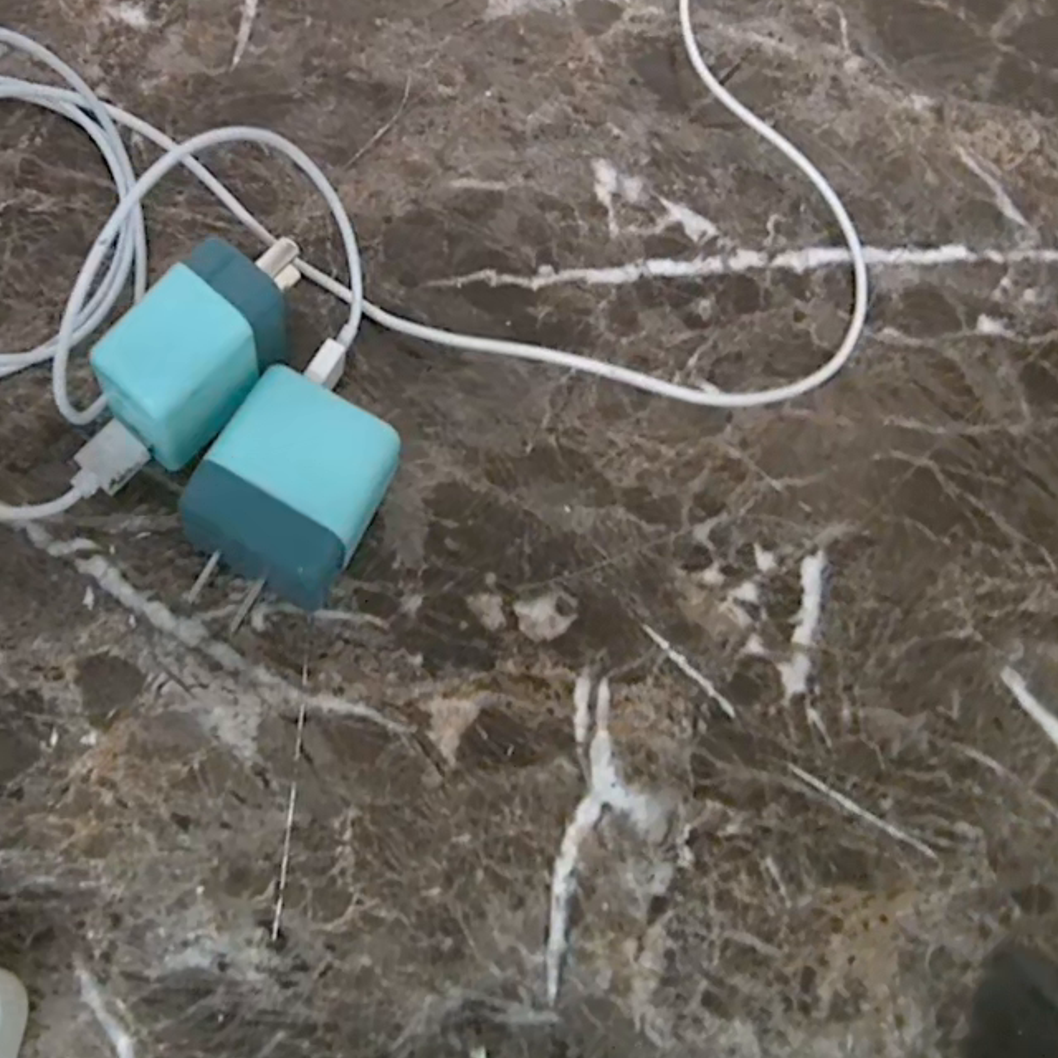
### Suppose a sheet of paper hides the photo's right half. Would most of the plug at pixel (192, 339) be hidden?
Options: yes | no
no

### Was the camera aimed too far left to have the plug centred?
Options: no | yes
no

